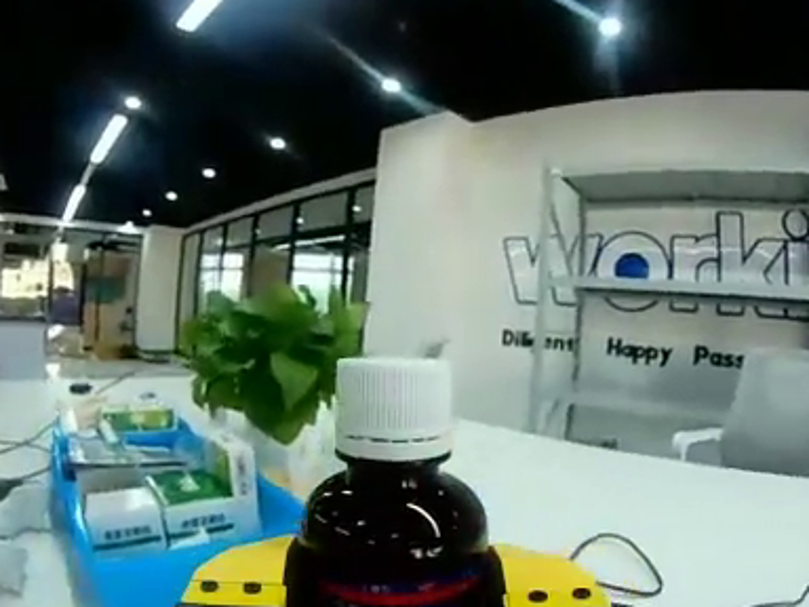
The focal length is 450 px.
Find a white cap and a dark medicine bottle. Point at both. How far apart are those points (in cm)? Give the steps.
White cap: pixel (395, 401), depth ≈ 9.3 cm
Dark medicine bottle: pixel (395, 530), depth ≈ 8.8 cm
Difference in the image plane ≈ 2.7 cm
Depth difference = 9.3 − 8.8 = 0.5 cm
Total distance = √(difference in the image plane² + depth difference²) = √(2.7² + 0.5²) = 2.7 cm
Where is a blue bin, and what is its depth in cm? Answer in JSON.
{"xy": [131, 591], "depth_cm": 25.5}
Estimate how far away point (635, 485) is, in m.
0.69
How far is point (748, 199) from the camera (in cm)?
186.7
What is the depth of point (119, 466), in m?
0.37
